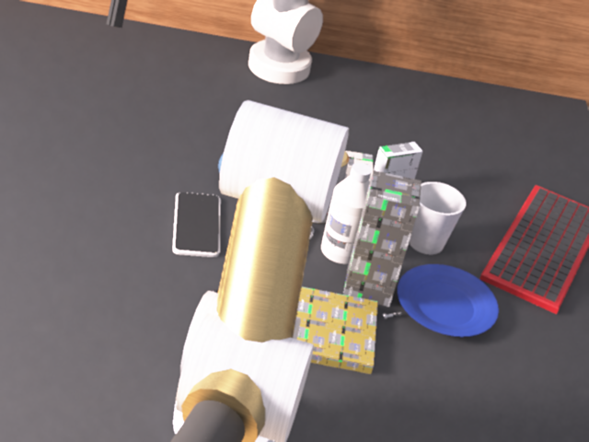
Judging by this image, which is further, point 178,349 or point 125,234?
point 125,234

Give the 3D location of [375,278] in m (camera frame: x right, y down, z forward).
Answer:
(0.120, 0.086, 1.472)

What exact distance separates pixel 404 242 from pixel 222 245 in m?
0.301

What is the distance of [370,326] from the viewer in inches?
56.62

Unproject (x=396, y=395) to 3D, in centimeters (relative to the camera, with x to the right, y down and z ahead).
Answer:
(14.0, 24.1, 136.5)

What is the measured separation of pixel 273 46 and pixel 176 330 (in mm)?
741

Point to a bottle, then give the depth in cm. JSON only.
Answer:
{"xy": [346, 214], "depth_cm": 150.3}

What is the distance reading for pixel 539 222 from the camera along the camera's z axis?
67.01 inches

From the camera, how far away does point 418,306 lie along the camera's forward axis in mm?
1506

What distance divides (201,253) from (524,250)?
0.536 meters

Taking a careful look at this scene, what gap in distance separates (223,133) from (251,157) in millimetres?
755

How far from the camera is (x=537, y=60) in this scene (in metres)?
2.047

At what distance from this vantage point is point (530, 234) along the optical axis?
1671mm

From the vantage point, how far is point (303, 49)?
6.338 ft

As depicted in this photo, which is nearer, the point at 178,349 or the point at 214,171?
the point at 178,349

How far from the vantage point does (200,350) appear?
99.0cm

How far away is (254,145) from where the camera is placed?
41.12 inches

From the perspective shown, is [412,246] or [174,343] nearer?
[174,343]

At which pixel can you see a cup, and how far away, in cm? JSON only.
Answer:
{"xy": [434, 224], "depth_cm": 156.3}
